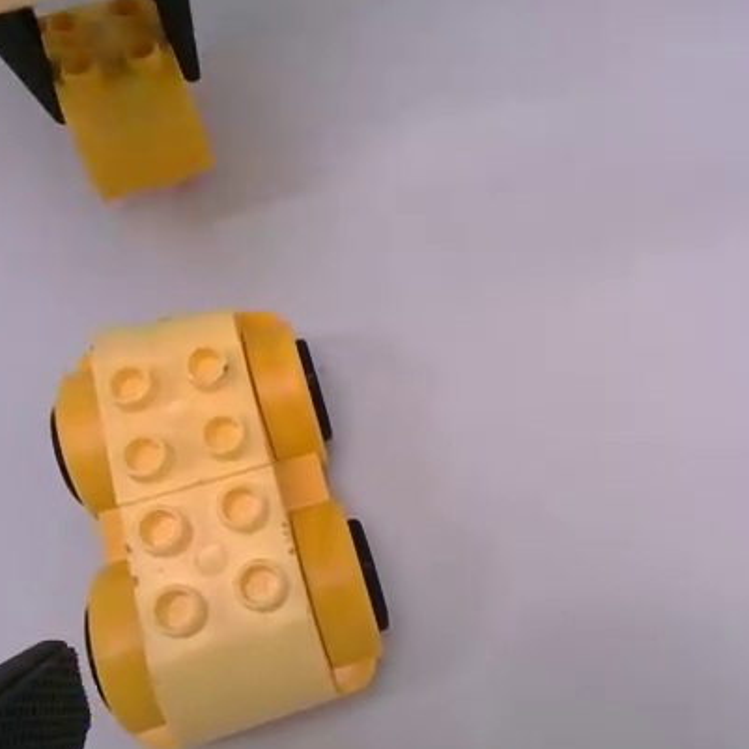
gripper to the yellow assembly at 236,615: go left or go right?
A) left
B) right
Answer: A) left
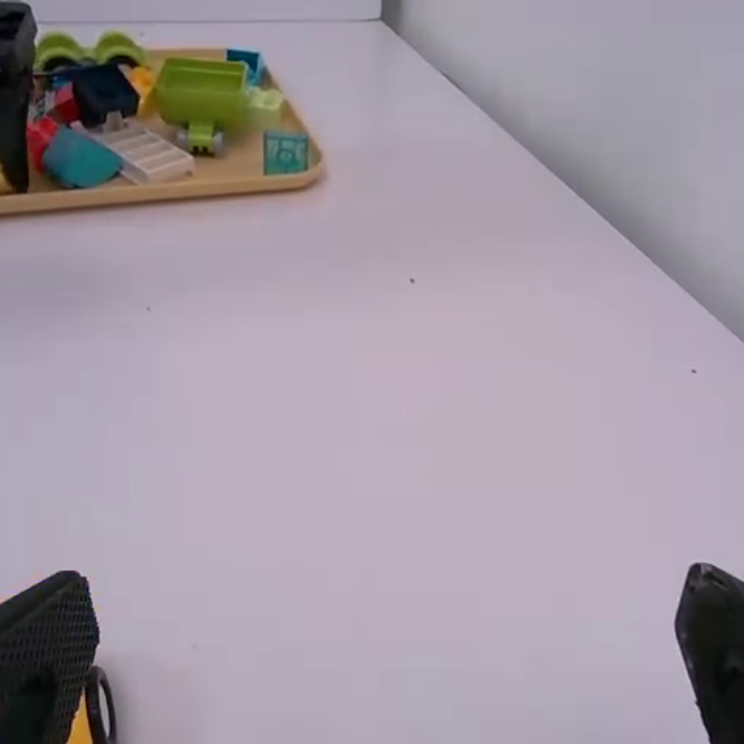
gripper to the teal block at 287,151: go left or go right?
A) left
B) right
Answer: A) left
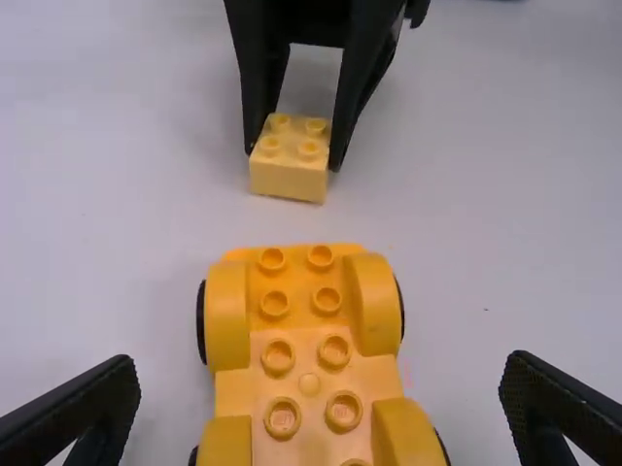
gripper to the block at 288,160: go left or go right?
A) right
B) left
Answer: B) left
